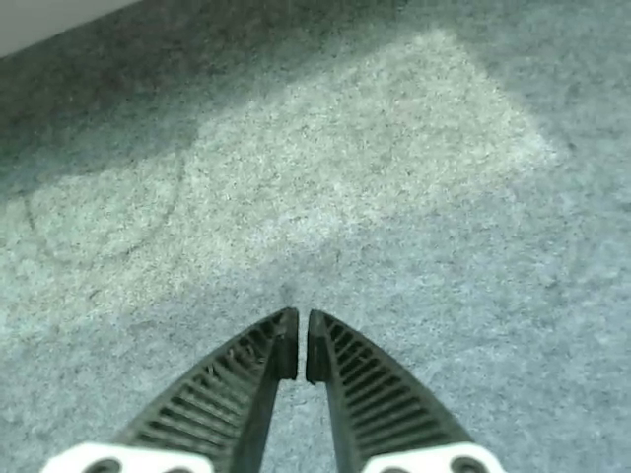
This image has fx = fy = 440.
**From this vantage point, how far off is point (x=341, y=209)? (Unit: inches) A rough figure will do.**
Estimated at 9in.

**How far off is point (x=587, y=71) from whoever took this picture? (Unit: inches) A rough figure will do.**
It's 9in away.

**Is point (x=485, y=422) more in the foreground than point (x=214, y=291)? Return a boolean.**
true

